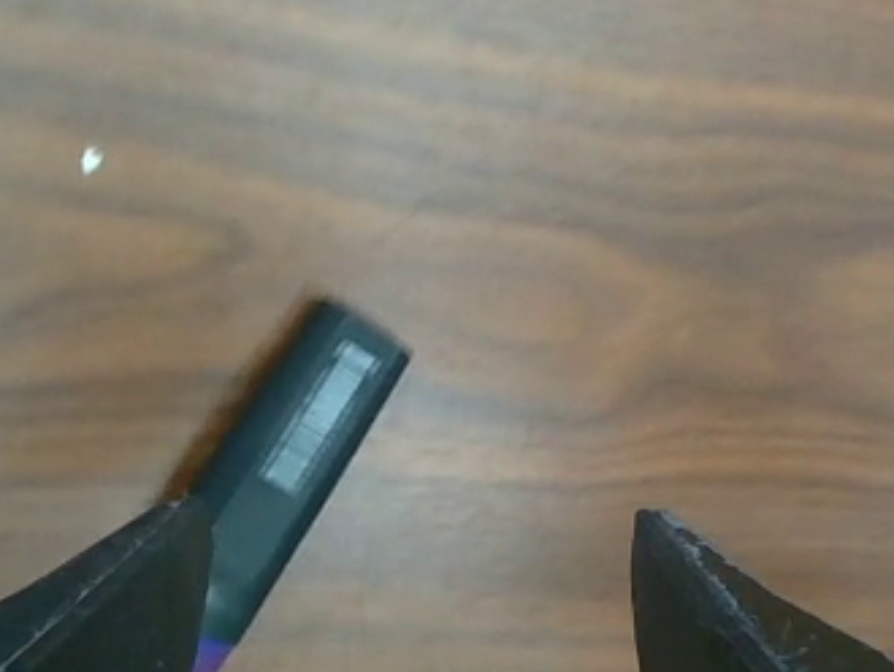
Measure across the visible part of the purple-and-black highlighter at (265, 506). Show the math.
True size ≈ 2.5 cm
Edges: (203, 468), (305, 531)
Size in the image = √((305 − 203)² + (531 − 468)²) = 120 px
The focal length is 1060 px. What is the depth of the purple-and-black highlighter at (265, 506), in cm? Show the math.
Depth = focal length × true size ÷ size in the image = 1060 × 2.5 ÷ 120 = 22.1 cm
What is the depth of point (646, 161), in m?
0.25
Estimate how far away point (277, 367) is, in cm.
22.1
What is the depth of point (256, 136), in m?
0.22
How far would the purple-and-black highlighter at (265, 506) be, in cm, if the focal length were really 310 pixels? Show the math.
Depth = focal length × true size ÷ size in the image = 310 × 2.5 ÷ 120 = 6.5 cm
